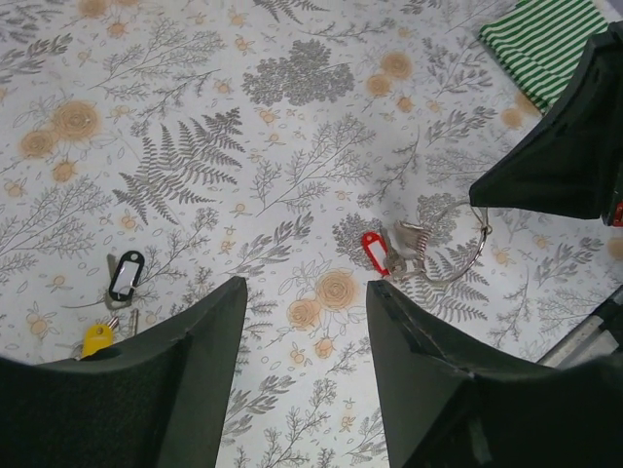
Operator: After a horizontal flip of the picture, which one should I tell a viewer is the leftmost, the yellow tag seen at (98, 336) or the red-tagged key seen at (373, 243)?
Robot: The red-tagged key.
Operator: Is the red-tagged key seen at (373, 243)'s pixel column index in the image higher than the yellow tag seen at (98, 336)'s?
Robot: Yes.
